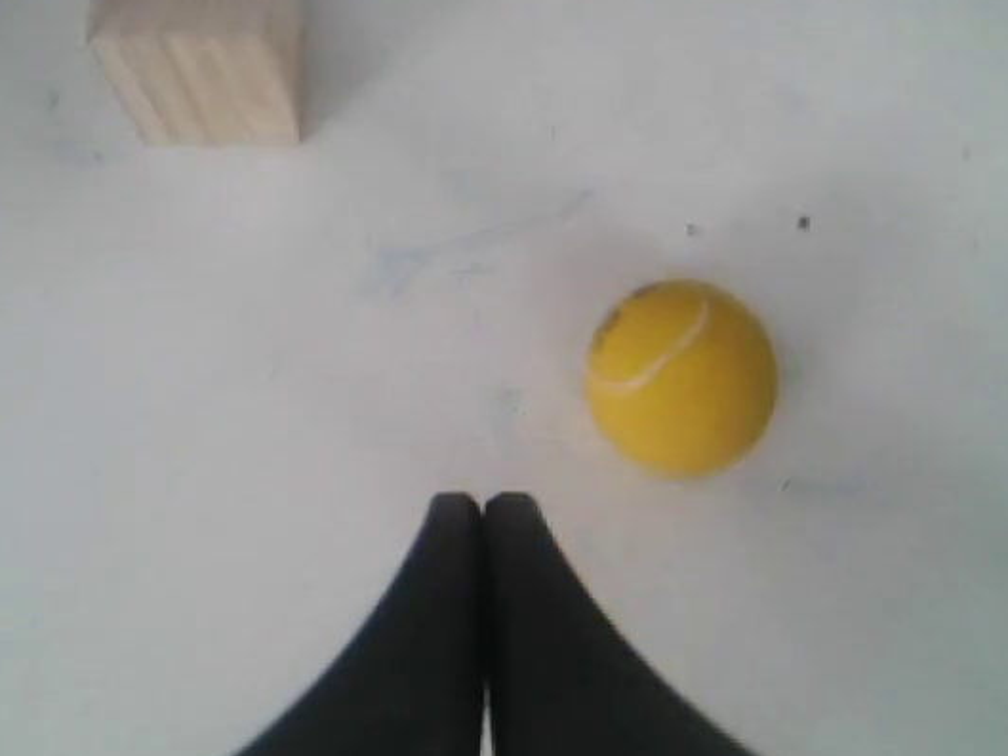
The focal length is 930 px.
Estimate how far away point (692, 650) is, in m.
0.292
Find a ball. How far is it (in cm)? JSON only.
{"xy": [681, 379], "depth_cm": 27.4}
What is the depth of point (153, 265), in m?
0.350
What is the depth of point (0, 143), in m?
0.372
